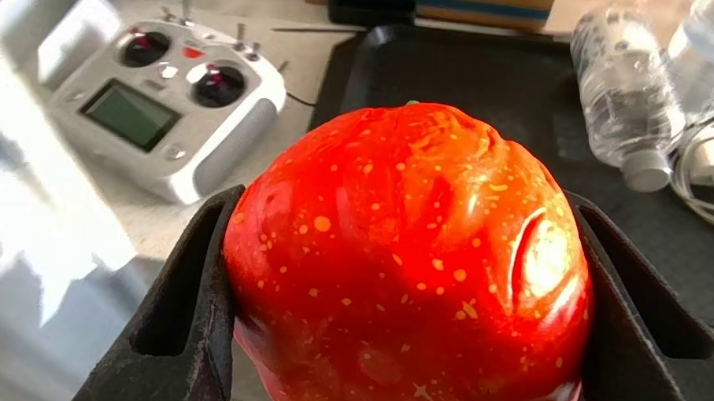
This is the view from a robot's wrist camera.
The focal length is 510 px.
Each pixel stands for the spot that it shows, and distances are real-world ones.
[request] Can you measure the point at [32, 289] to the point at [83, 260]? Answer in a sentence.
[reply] It's about 2.3 cm.
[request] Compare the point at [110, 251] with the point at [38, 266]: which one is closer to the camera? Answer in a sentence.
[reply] The point at [38, 266] is closer.
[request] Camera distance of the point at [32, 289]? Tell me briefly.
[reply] 20.1 cm or so.
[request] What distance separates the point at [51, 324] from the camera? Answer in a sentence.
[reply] The depth is 21.3 cm.
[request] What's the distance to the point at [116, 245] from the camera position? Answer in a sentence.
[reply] The depth is 23.8 cm.
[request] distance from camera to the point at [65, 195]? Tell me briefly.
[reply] 20.3 cm from the camera.
